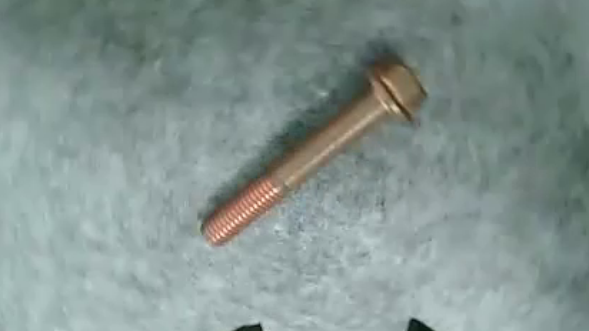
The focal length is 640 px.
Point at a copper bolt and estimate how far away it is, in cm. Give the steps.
Location: (396, 92)
Edges: (251, 223), (414, 73)
Span in pixels = √((414 - 251)² + (223 - 73)²) = 222 px
True span ≈ 6.4 cm
Depth = focal length · true span / span in pixels = 640 · 6.4 / 222 = 18.5 cm
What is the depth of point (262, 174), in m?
0.189
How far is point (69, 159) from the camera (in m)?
0.188
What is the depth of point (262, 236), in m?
0.199
